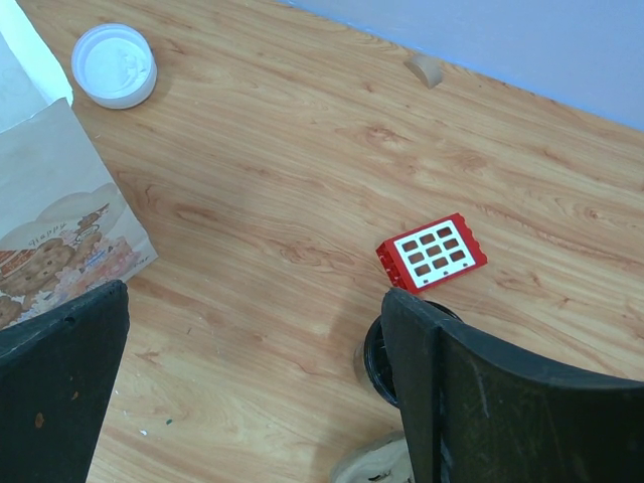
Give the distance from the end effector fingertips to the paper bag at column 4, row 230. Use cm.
18.8 centimeters
